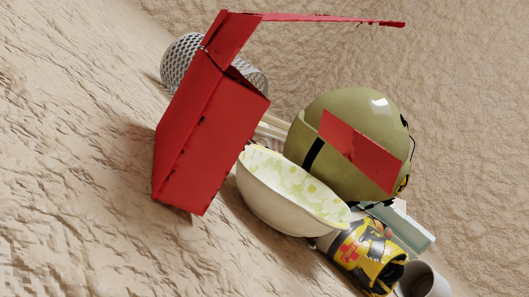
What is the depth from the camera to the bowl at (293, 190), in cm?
54.4
